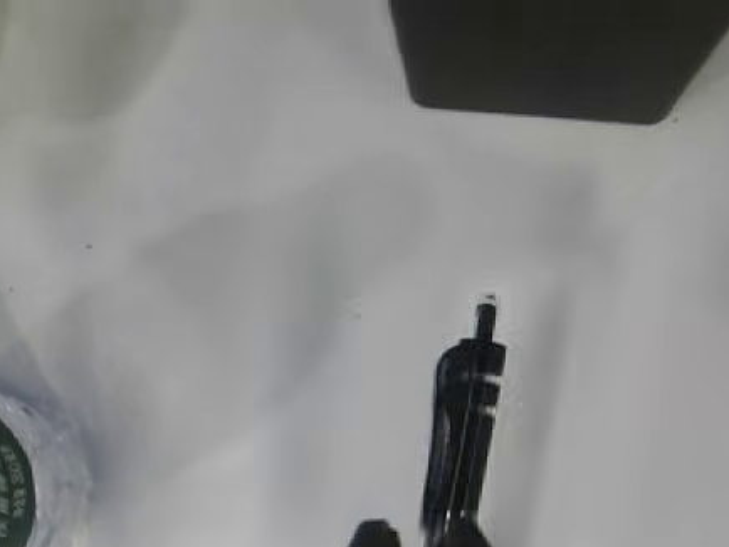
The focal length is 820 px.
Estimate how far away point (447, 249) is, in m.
0.242
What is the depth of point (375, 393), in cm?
24.5
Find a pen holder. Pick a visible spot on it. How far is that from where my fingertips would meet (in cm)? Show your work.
Where the fingertips would meet: at (410, 542), depth ≈ 12.1 cm
Pen holder: at (566, 51), depth ≈ 19.1 cm
Forward = object depth − fingertip depth = 19.1 − 12.1 = 7.0 cm
Right of the fingertips ≈ 3.5 cm
Down from the fingertips ≈ -9.9 cm
Total distance = √(forward² + right² + down²) = √(7.0² + 3.5² + (-9.9)²) = 12.6 cm
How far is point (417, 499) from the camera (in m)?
0.244
